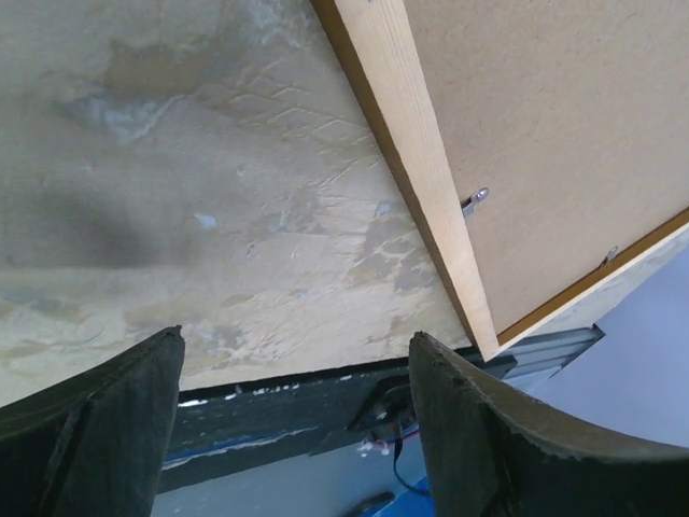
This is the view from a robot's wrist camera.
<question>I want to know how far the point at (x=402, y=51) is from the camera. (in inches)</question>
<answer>Approx. 4.8 inches.</answer>
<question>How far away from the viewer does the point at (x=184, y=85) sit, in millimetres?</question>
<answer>Approx. 116 millimetres.</answer>
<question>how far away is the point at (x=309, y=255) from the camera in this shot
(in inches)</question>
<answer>Approx. 7.6 inches.</answer>
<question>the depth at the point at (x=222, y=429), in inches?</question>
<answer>Approx. 11.2 inches.</answer>
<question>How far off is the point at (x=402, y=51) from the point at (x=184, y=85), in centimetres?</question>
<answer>Approx. 5.7 centimetres.</answer>
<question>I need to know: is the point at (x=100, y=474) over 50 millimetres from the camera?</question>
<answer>Yes.</answer>
